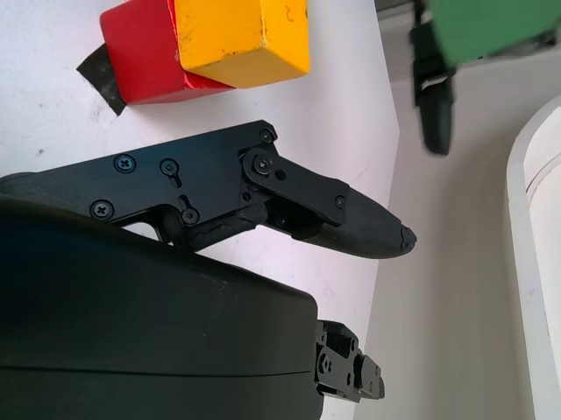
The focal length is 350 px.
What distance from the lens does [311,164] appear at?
1.392 feet

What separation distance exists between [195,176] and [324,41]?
0.459 meters

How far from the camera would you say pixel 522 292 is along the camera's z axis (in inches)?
24.23

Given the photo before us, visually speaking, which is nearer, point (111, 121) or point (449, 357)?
point (111, 121)

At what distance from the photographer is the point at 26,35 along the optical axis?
0.492ft

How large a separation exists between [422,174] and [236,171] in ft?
3.884

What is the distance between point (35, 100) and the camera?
0.501ft

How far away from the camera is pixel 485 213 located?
98.6 centimetres

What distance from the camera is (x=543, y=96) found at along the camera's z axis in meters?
1.262

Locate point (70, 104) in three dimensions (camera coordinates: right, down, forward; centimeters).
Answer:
(-10.6, -5.2, 16.6)

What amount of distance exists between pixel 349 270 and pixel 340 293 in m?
0.052

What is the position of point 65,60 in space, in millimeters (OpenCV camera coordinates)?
(-107, -72, 164)

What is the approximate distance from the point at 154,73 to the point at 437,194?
1061mm

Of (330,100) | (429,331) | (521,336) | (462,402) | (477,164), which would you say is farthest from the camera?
(477,164)

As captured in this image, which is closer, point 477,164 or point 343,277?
point 343,277

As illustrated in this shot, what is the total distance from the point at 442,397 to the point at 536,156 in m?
0.699

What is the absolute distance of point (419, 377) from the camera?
29.57 inches

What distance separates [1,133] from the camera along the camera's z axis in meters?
0.141

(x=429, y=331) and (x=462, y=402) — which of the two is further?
(x=429, y=331)

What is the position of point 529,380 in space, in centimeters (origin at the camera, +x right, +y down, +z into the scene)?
(38.0, 26.7, 53.8)

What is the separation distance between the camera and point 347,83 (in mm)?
565

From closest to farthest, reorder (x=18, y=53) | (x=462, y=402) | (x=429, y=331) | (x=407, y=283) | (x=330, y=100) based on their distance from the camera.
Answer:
(x=18, y=53) → (x=330, y=100) → (x=462, y=402) → (x=429, y=331) → (x=407, y=283)

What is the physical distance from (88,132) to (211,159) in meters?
0.123
